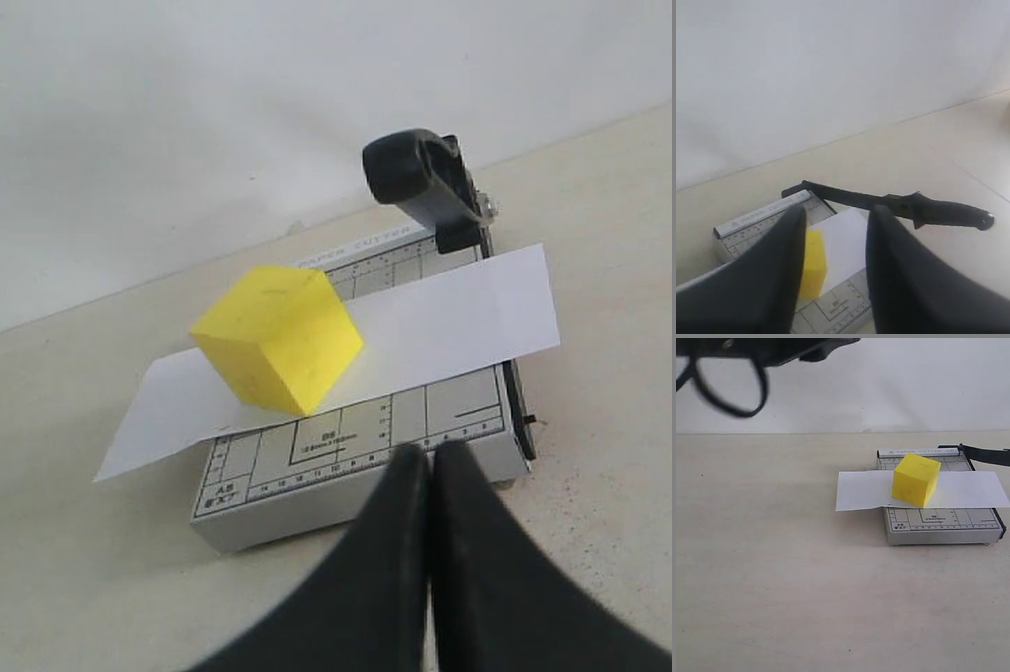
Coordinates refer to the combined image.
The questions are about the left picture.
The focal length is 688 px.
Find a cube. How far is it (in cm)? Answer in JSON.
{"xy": [283, 335], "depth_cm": 36.4}
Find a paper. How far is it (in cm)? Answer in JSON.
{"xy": [449, 324], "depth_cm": 40.7}
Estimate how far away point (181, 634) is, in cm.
35.5
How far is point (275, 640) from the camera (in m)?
0.063
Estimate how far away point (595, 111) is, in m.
0.603
